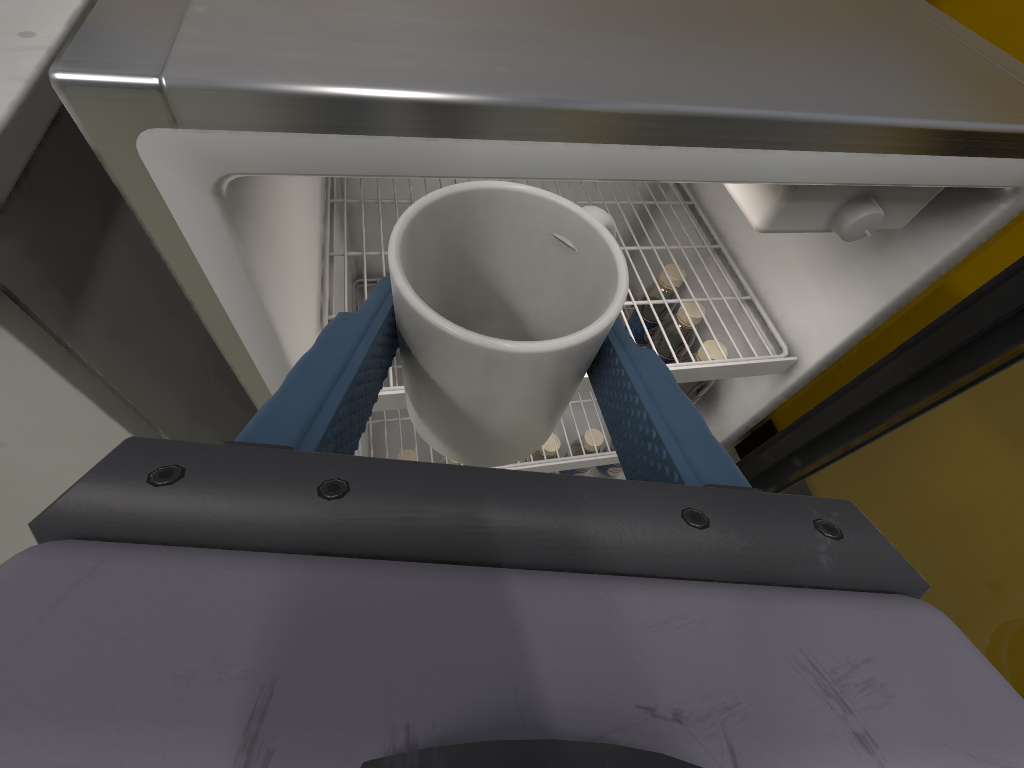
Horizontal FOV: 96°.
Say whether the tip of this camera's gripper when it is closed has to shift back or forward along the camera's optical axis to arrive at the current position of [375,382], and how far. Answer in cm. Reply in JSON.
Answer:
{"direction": "back", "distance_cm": 5.5}

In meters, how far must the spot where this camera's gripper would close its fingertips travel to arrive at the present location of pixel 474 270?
0.02

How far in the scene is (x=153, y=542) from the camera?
2.38 inches

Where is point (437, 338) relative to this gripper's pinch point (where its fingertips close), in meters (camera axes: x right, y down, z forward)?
(-0.015, 0.017, -0.069)

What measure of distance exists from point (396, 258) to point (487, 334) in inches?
4.06

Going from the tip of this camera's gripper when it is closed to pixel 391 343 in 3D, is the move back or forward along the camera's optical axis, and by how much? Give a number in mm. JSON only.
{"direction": "back", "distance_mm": 36}

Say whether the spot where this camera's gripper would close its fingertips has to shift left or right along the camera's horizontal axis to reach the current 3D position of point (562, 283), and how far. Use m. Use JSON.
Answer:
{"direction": "right", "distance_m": 0.028}

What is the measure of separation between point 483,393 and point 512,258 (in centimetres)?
7.5

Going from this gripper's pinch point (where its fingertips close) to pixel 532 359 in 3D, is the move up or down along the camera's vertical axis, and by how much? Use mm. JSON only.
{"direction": "down", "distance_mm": 23}

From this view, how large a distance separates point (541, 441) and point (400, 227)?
10.7 cm

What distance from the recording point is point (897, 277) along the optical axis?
41.4 centimetres

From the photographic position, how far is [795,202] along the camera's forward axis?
32.5 centimetres

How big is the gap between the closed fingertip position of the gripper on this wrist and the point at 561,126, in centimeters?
10.0

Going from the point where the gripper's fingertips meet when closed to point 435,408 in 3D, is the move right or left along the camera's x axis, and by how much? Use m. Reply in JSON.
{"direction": "left", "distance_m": 0.022}

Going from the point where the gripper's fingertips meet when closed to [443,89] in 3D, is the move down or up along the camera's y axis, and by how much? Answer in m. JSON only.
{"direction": "up", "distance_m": 0.099}

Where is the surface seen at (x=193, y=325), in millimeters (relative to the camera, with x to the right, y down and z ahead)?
(-318, -58, 462)

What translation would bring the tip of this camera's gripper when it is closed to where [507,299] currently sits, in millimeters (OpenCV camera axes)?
(5, -10, 14)

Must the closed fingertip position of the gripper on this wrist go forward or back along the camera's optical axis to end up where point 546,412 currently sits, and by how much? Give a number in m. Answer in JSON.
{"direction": "back", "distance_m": 0.031}

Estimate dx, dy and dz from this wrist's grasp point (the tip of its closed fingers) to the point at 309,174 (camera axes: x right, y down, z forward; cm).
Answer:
(-8.9, -6.9, 1.3)

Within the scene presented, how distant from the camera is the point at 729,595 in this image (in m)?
0.06
